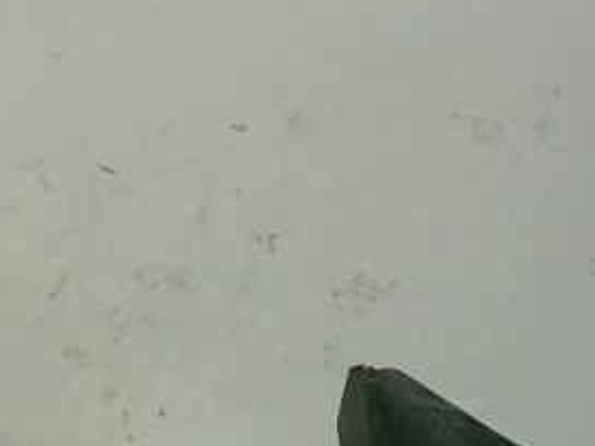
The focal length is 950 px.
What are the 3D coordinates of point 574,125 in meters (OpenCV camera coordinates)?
(0.170, -0.060, 0.628)

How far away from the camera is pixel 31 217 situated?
1.993 feet

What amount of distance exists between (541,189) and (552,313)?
0.088 m

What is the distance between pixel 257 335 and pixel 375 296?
0.072 m

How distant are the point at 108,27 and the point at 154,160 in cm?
14.1

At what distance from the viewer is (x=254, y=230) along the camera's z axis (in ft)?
1.943

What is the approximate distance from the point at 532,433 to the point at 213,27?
36.8cm

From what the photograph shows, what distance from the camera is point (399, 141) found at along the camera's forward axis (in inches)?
24.78

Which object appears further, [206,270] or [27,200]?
[27,200]

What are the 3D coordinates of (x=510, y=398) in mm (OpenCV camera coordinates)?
(110, 93, 519)

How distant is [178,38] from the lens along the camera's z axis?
27.53 inches

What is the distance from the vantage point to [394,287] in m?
0.563

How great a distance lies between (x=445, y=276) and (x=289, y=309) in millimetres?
92

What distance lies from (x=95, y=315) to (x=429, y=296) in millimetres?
196

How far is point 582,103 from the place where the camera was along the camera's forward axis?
2.096 ft

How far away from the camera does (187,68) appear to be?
0.680 metres

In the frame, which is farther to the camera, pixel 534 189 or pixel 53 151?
pixel 53 151

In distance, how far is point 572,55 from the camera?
2.179ft

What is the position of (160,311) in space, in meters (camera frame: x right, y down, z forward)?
(-0.083, 0.053, 0.560)

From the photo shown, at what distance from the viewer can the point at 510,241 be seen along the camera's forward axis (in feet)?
1.900
